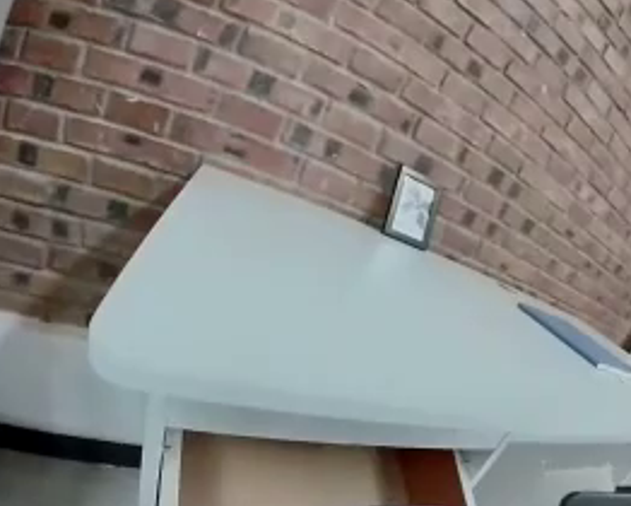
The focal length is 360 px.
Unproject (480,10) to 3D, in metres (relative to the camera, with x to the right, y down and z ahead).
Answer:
(0.320, -0.531, 0.688)

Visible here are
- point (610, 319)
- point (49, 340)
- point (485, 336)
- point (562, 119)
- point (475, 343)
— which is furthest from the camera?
point (610, 319)

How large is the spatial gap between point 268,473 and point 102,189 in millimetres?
582

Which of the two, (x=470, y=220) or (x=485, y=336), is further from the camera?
(x=470, y=220)

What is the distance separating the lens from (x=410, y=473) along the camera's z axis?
0.39 meters

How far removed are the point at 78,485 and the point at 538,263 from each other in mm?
1376

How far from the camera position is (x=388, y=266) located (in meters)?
0.48

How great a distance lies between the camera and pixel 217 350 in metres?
0.16

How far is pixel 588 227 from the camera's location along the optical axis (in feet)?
3.13

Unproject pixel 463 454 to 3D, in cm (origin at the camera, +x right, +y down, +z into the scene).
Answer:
(16.1, 22.0, 33.8)

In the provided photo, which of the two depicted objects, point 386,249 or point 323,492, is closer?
point 323,492

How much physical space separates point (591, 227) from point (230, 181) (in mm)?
1042

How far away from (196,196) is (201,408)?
0.27 m

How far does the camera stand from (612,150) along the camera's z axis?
87.6 centimetres

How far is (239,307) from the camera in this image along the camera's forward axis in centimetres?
20.8

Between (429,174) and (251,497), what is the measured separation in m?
0.71

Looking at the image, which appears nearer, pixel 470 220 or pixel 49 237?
pixel 49 237

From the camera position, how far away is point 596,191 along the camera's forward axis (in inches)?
36.00

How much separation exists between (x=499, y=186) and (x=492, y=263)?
21.1cm

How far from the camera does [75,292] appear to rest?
0.70m

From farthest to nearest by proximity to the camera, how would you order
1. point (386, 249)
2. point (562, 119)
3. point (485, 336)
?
point (562, 119) → point (386, 249) → point (485, 336)

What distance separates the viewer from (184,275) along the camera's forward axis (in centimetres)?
21.8

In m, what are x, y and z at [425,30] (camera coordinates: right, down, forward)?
(0.200, -0.456, 0.686)
